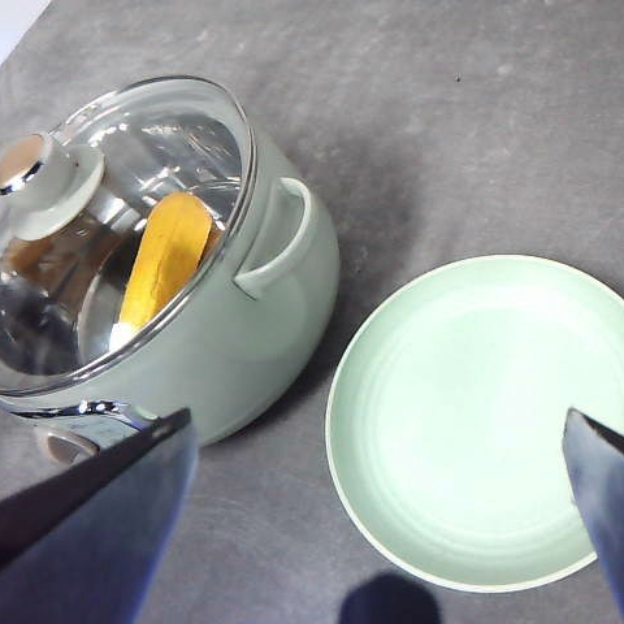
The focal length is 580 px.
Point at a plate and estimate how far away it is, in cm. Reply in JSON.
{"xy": [501, 416], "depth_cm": 35.5}
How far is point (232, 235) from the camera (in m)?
0.319
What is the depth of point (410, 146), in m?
0.498
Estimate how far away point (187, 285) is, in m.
0.312
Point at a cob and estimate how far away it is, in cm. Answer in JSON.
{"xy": [167, 260], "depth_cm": 41.8}
